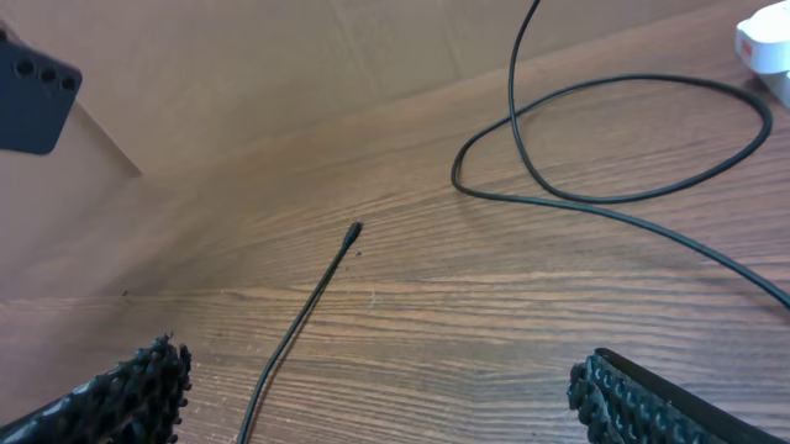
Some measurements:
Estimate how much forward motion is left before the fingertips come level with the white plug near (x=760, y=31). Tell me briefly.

9.6 in from the fingertips.

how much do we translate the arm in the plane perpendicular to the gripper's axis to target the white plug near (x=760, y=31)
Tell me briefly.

About 10.3 in to the right and 3.0 in up.

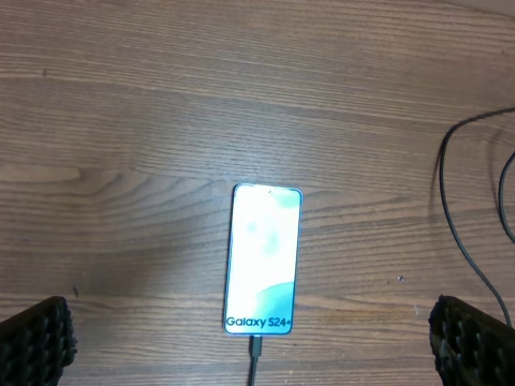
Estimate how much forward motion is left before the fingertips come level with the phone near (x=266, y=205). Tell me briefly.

10.2 in from the fingertips.

